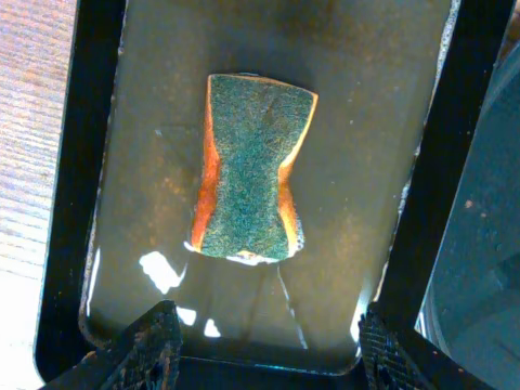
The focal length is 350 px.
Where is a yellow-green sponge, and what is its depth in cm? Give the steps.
Position in the image: (249, 168)
Opposite edges: (240, 262), (267, 78)
Size in the image = √((267 - 240)² + (262 - 78)²) = 186 px
True size ≈ 9.3 cm
Distance = focal length × true size / size in the image = 350 × 9.3 / 186 = 17.5 cm
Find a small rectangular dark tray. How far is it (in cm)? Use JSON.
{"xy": [138, 129], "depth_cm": 18.7}
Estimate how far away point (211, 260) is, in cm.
20.7
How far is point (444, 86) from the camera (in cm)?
19.9
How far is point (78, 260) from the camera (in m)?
0.19
